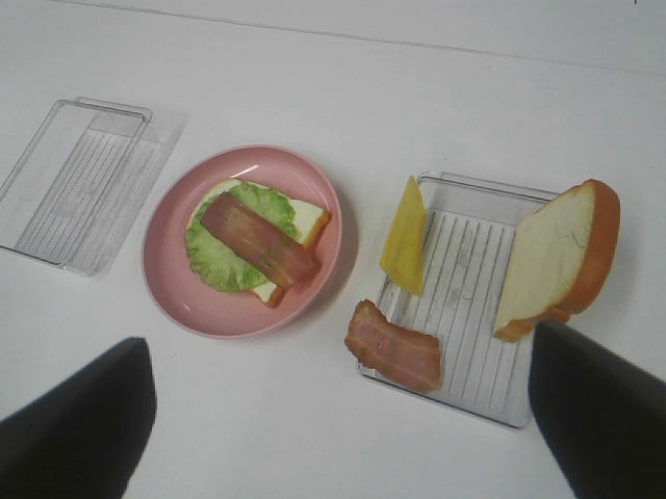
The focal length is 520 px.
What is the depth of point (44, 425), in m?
0.081
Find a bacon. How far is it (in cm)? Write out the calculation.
Location: (406, 353)
Endpoints: (383, 373), (407, 330)
Size in the image = √((407 − 383)² + (373 − 330)²) = 49 px
Actual size ≈ 4.3 cm
Depth = focal length × actual size ÷ size in the image = 520 × 4.3 ÷ 49 = 45.6 cm
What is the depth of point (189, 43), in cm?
68.4
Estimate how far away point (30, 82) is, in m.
0.716
